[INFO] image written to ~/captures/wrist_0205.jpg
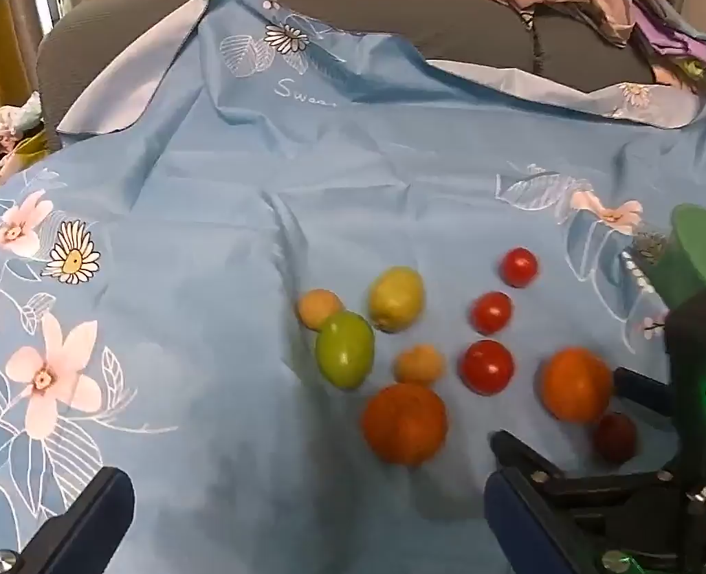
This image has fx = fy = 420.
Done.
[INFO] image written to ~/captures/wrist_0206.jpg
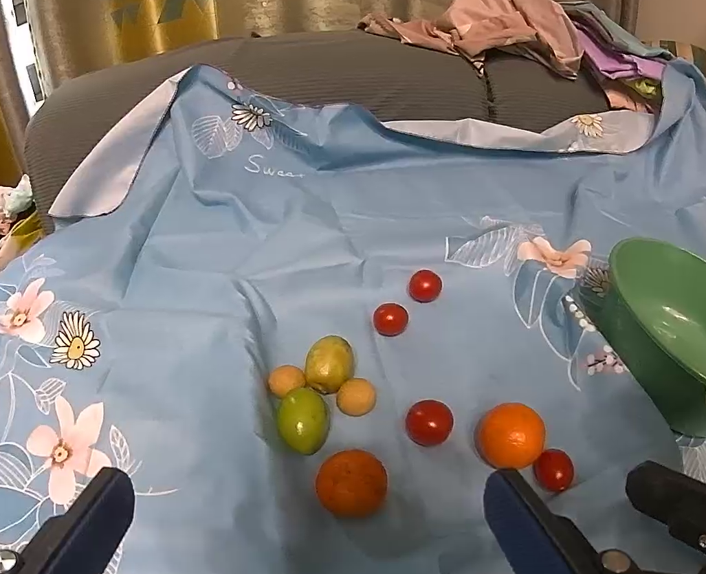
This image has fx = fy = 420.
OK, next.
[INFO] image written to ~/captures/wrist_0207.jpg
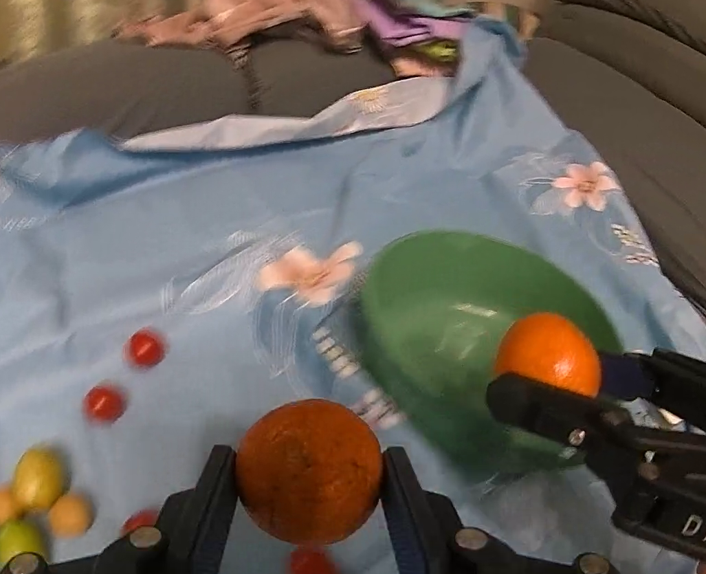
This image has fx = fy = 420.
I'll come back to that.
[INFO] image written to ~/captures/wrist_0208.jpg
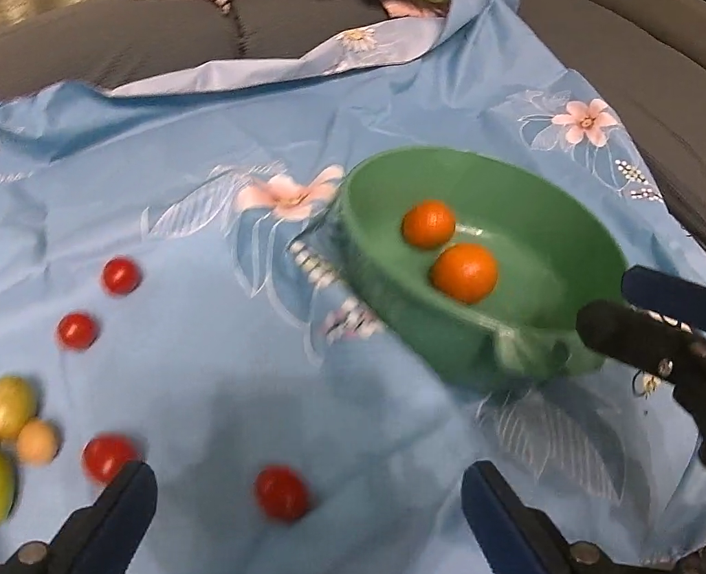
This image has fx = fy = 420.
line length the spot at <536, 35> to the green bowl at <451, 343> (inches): 29.7
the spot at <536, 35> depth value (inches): 25.8
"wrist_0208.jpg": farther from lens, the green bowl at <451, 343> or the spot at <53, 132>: spot at <53, 132>
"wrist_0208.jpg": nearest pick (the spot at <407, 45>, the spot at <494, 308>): spot at <494, 308>
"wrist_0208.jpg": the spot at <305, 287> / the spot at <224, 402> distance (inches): 3.6
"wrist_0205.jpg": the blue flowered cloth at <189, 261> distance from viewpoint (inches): 10.7
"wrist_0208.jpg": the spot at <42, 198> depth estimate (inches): 14.1
